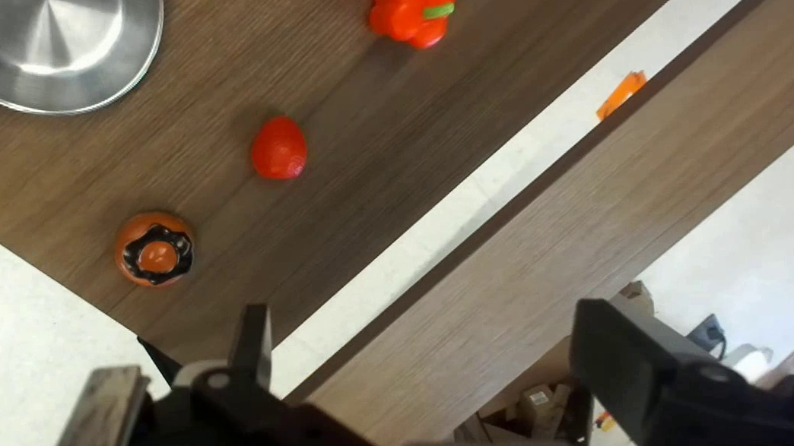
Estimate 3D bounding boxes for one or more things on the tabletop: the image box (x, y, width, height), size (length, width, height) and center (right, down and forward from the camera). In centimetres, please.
- red toy tomato: [251, 116, 56, 64], [3.8, 3.8, 3.2], [-9.0, -5.8, 41.9] cm

